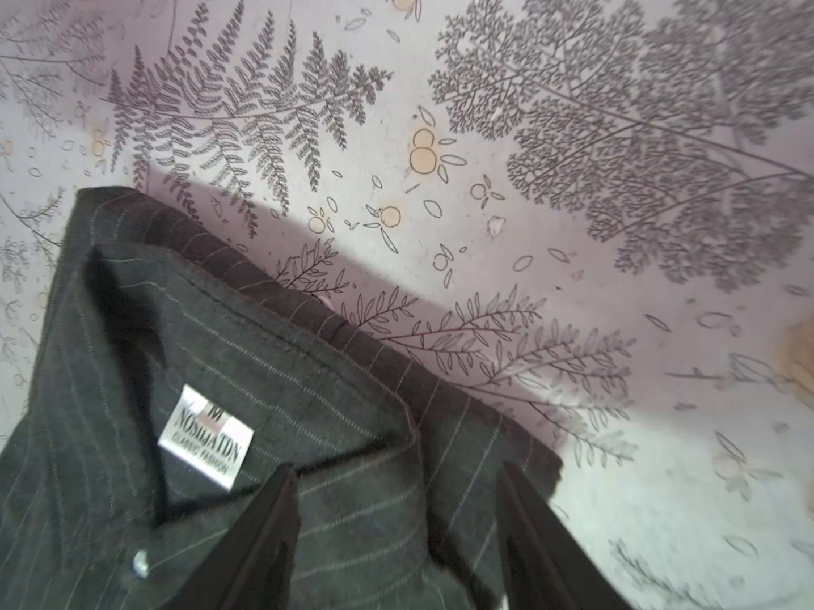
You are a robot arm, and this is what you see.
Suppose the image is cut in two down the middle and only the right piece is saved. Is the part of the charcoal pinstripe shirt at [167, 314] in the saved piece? no
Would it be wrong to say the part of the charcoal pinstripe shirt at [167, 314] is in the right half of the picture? yes
